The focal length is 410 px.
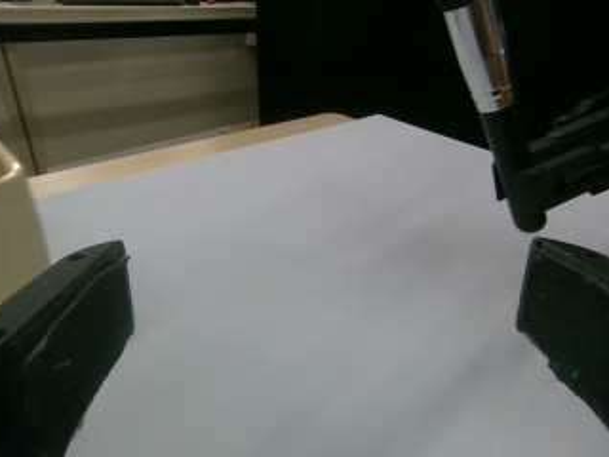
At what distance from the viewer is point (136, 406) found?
0.209 metres

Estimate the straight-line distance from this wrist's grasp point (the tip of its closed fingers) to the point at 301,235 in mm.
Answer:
249

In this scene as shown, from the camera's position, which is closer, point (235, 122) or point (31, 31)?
point (31, 31)

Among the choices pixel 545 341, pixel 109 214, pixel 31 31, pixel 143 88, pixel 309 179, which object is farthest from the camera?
pixel 143 88

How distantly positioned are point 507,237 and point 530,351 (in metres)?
0.145

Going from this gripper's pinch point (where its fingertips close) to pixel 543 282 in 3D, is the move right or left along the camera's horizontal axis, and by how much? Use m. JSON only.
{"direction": "right", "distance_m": 0.044}

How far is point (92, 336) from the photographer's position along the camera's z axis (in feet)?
0.236

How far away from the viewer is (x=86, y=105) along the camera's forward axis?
4.564 ft

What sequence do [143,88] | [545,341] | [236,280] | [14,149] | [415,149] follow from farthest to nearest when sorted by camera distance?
[143,88] → [14,149] → [415,149] → [236,280] → [545,341]

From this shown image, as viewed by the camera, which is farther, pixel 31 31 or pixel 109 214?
pixel 31 31

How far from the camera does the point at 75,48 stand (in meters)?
1.295

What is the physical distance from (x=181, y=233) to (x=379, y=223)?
0.181 meters

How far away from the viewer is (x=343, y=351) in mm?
253

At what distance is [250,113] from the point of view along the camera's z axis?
192.7 centimetres

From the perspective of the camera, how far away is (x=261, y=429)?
0.205 metres

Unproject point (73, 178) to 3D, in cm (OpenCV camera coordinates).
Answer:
(-26.9, -5.9, 46.5)

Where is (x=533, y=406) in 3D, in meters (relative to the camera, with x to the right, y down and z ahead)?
(0.126, 0.098, 0.232)

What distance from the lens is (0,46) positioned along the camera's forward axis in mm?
1148

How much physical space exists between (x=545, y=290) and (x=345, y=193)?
359 millimetres

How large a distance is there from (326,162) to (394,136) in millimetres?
156

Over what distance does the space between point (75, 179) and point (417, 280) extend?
1.281 ft

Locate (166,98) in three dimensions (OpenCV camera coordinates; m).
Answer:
(-0.543, -0.513, 1.594)

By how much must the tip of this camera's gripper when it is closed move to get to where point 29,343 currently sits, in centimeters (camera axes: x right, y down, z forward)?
(-4.3, 0.9, -5.7)

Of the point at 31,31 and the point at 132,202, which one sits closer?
the point at 132,202

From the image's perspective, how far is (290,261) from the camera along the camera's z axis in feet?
1.073

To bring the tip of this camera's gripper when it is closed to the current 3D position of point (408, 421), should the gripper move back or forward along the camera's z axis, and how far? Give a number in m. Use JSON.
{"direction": "forward", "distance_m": 0.103}

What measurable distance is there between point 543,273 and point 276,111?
149.6 centimetres
